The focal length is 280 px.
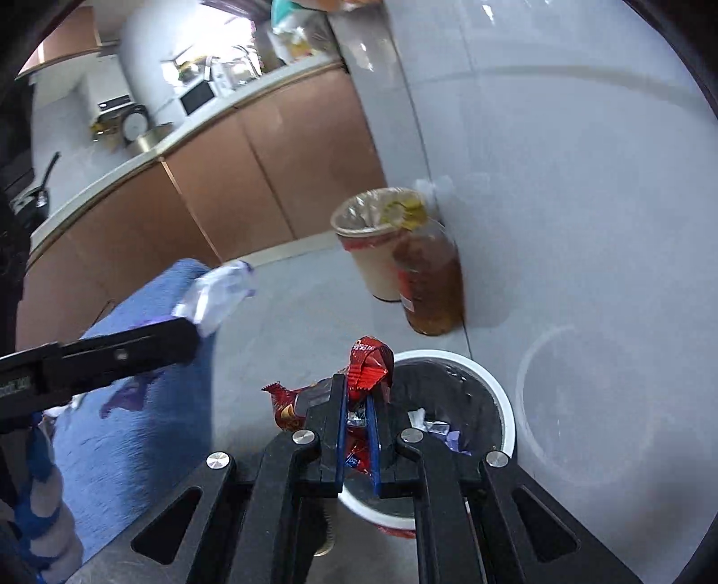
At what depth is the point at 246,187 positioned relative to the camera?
1013mm

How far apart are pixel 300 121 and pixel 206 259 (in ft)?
2.566

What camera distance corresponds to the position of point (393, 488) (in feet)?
0.217

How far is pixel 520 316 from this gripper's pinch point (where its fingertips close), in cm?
20.5

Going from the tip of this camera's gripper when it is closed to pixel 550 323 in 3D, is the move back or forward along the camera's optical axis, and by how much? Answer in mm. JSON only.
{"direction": "forward", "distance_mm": 40}

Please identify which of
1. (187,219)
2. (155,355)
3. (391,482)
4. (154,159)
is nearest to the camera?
(391,482)

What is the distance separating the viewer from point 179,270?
1.251 feet

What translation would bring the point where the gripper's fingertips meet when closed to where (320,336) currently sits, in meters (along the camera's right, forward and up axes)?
(-0.107, 0.726, -0.038)

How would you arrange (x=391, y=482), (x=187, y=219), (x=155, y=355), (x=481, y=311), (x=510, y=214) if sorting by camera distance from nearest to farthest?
(x=391, y=482), (x=155, y=355), (x=510, y=214), (x=481, y=311), (x=187, y=219)

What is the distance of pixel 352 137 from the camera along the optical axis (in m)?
0.856

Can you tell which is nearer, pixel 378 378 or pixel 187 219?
pixel 378 378

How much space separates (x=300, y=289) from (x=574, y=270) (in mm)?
1002

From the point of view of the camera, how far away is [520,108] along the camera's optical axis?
4.63 inches

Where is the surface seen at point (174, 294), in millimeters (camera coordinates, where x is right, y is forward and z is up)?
(-252, 327, 25)

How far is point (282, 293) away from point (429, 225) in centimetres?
68.1

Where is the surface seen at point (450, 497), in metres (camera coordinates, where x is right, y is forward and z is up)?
(0.023, 0.053, -0.044)

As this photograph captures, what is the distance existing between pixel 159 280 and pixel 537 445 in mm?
580

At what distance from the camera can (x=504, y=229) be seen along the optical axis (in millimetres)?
239

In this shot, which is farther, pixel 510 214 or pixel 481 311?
pixel 481 311

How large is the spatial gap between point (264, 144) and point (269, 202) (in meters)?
0.261

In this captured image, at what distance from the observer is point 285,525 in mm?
45

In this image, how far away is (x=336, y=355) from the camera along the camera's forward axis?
2.574ft

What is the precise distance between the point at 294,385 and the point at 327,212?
71.3 cm

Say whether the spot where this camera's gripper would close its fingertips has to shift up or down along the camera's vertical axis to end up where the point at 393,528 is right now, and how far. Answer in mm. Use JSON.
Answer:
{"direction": "down", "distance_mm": 204}

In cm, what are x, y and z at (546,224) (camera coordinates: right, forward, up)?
(12.8, 14.6, 5.9)

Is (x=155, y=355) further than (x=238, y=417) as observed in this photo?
No

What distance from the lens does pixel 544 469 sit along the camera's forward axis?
181 millimetres
